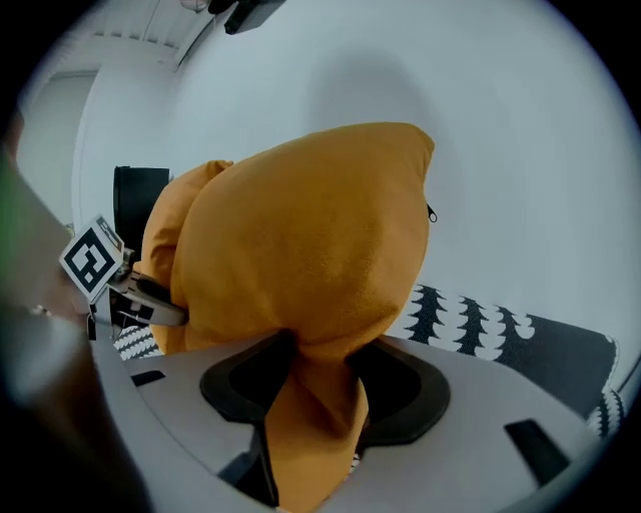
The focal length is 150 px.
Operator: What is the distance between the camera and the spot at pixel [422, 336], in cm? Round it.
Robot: Approximately 15 centimeters.
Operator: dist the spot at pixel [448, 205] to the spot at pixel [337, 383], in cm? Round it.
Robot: Approximately 24 centimeters.
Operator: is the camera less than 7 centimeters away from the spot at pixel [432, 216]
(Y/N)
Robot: N.
